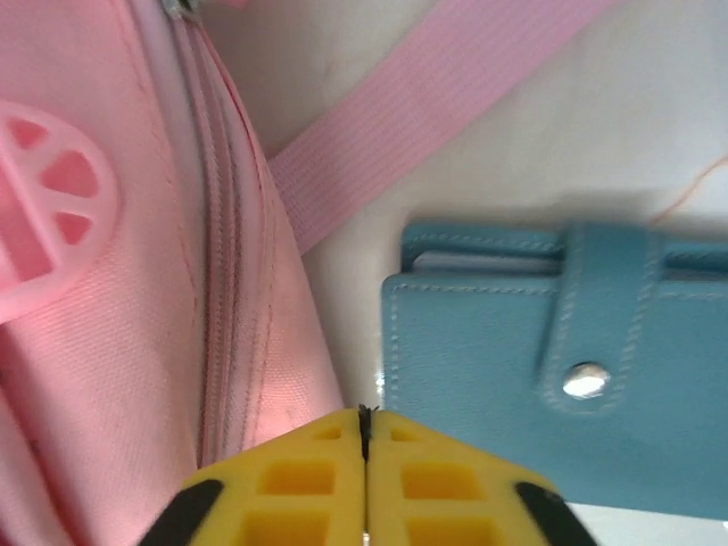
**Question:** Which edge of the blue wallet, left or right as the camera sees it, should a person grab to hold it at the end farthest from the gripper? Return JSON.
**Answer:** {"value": "right"}

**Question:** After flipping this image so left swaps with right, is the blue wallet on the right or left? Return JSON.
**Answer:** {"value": "left"}

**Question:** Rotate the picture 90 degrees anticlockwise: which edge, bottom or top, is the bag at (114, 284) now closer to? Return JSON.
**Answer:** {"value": "bottom"}

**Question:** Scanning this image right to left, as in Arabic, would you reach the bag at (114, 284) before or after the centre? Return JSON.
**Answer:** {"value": "after"}

